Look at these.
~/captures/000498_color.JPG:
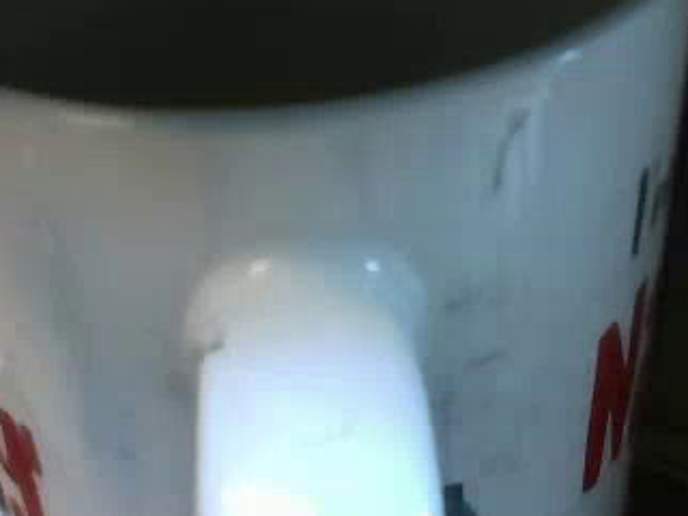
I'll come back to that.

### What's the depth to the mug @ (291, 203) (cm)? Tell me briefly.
Looks like 10.4 cm.

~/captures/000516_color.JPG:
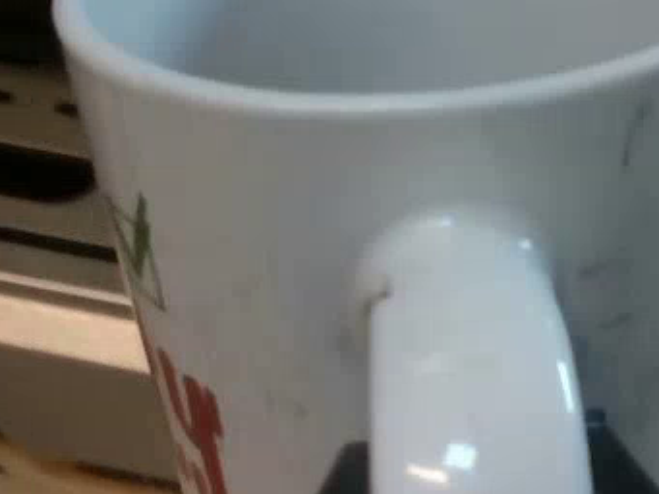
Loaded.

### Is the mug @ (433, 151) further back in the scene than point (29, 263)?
no

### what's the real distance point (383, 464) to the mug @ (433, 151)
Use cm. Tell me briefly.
I get 3.1 cm.

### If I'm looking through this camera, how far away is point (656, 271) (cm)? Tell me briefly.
Maybe 12.3 cm.

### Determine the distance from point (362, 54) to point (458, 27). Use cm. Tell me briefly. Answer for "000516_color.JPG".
About 1.5 cm apart.

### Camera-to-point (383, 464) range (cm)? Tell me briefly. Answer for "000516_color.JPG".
Somewhere near 8.6 cm.

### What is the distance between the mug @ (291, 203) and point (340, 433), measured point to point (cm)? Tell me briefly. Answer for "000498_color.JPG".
Approximately 2.1 cm.

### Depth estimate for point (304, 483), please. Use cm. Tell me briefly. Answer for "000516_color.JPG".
The camera is 13.5 cm from point (304, 483).

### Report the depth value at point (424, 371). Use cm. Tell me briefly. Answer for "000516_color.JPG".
9.0 cm from the camera.

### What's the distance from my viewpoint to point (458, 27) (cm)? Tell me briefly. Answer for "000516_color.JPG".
Somewhere near 17.2 cm.

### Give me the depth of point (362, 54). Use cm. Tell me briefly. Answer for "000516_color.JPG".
About 17.6 cm from the camera.

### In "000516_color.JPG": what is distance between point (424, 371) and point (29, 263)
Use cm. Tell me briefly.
Just about 22.5 cm.

